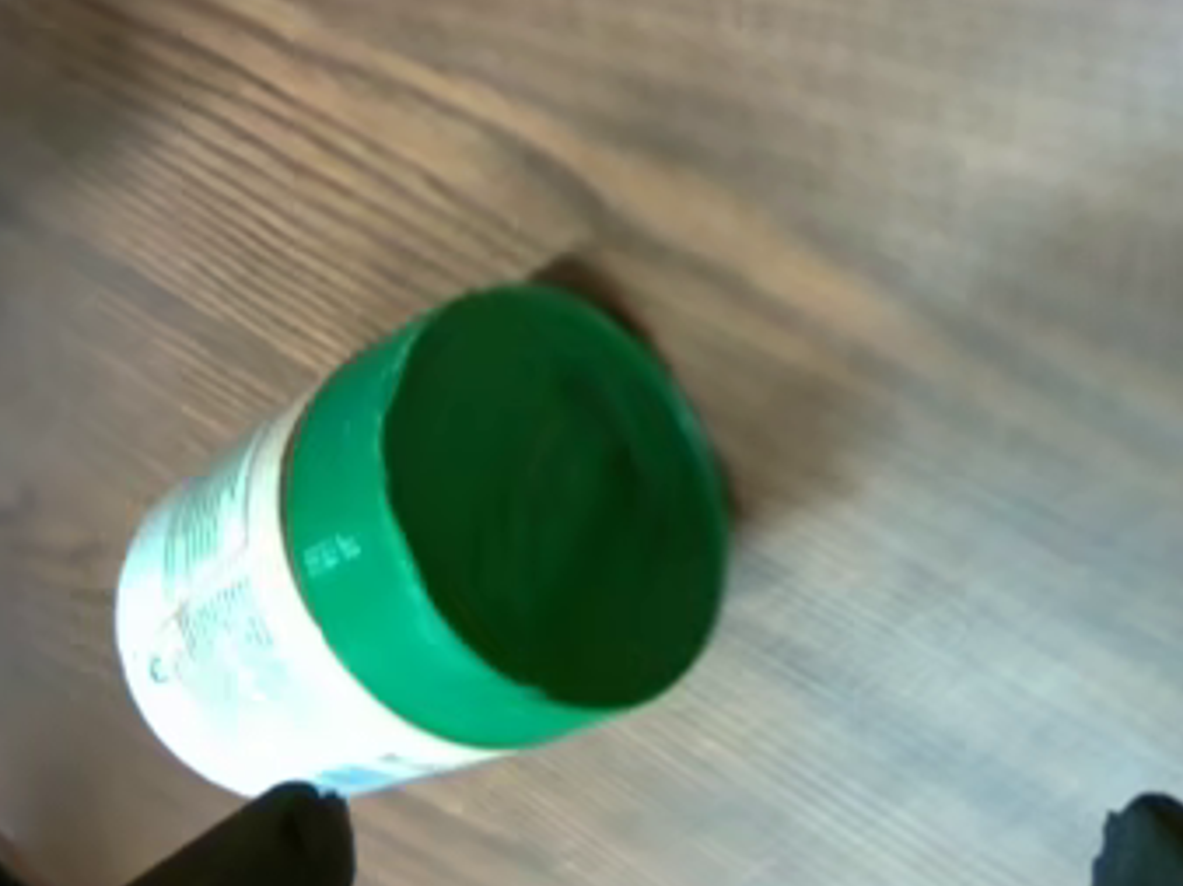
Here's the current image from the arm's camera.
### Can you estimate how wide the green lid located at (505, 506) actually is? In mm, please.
That'd be about 67mm.

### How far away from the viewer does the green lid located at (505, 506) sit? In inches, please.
Maybe 6.3in.

